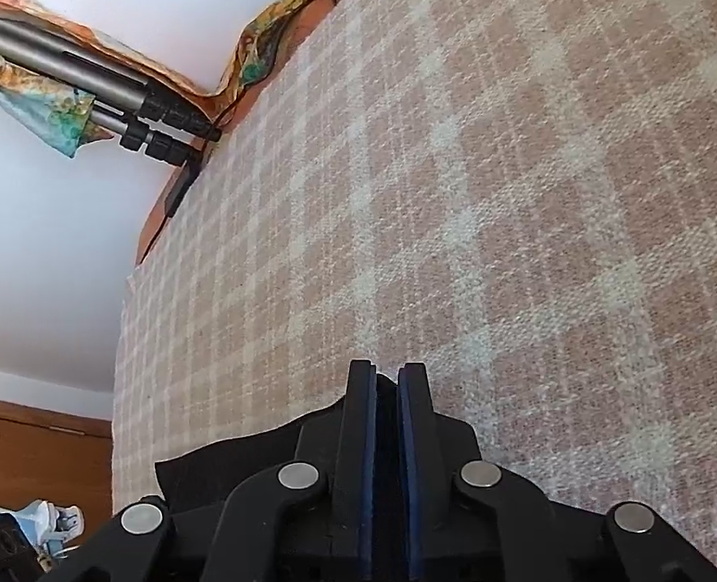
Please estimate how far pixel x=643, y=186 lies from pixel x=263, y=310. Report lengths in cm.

~19.0 centimetres

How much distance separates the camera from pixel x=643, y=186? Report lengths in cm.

~10.7 centimetres

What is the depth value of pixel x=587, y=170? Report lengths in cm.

~12.1 centimetres

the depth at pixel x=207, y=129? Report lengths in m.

~0.383 metres

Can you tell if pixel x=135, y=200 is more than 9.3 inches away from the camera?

Yes

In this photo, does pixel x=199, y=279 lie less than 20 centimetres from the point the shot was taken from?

No

